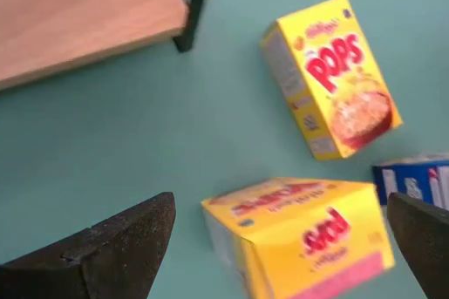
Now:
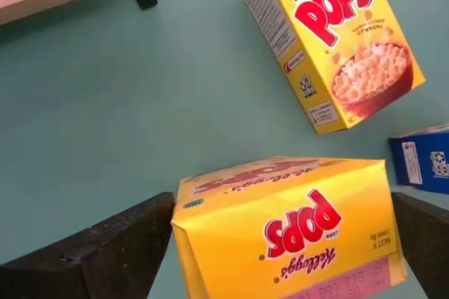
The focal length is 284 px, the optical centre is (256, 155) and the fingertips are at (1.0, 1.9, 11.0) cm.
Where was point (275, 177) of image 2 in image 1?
[297, 199]
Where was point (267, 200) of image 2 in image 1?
[302, 217]
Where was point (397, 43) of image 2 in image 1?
[382, 92]
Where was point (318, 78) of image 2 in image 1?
[321, 118]
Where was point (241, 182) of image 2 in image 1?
[271, 204]
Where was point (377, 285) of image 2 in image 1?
[374, 269]
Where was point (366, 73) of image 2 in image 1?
[358, 115]
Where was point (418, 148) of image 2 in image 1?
[396, 175]
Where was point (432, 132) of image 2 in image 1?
[408, 163]
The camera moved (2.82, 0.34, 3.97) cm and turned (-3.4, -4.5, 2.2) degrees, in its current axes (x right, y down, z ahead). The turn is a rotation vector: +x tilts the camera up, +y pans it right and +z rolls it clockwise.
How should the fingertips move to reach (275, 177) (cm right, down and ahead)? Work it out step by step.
In image 1: (297, 199)
Lens distortion: small
Corrected for the turn = (297, 199) rotated by (3.4, 4.5, -2.2) degrees = (321, 180)
Disparity in x = 321 − 275 = 46 px
Pixels from centre = 321 − 256 = 65 px
Depth = (focal length × move right − pixels from centre × move ahead) / disparity = (284 × 2.82 − 65 × 3.97) / 46 = (800.88 − 258.05) / 46 = 542.83 / 46 = 11.8 cm
Right of the camera = (x − centre x) × depth / focal length = (275 − 256) × 11.8 / 284 = 0.8 cm
Down from the camera = (y − centre y) × depth / focal length = (177 − 155) × 11.8 / 284 = 0.9 cm
From the fingertips = (right, down, depth) − fingertips = (0.8, 0.9, 11.8) − (1.0, 1.9, 11.0) = (-0.2, -1.0, 0.8) cm
Between the fingers? maybe
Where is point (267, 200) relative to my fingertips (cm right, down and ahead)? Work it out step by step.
In image 1: (302, 217)
Lens distortion: small
Corrected for the turn = (302, 217) rotated by (3.4, 4.5, -2.2) degrees = (327, 198)
Disparity in x = 327 − 267 = 60 px
Pixels from centre = 327 − 256 = 71 px
Depth = (focal length × move right − pixels from centre × move ahead) / disparity = (284 × 2.82 − 71 × 3.97) / 60 = (800.88 − 281.87) / 60 = 519.01 / 60 = 8.7 cm
Right of the camera = (x − centre x) × depth / focal length = (267 − 256) × 8.7 / 284 = 0.3 cm
Down from the camera = (y − centre y) × depth / focal length = (200 − 155) × 8.7 / 284 = 1.4 cm
From the fingertips = (right, down, depth) − fingertips = (0.3, 1.4, 8.7) − (1.0, 1.9, 11.0) = (-0.7, -0.5, -2.3) cm
Between the fingers? maybe
